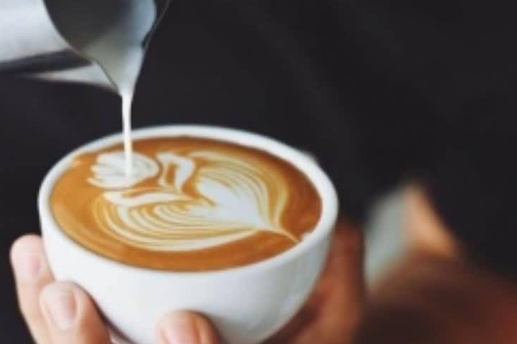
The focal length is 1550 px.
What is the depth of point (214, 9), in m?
0.753
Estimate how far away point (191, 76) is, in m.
0.747
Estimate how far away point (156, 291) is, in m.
0.524
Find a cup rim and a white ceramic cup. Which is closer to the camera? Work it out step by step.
Cup rim: pixel (212, 134), depth: about 62.7 cm
White ceramic cup: pixel (196, 291), depth: about 52.2 cm
Compare the depths: 52.2 < 62.7
Closer to the camera: white ceramic cup
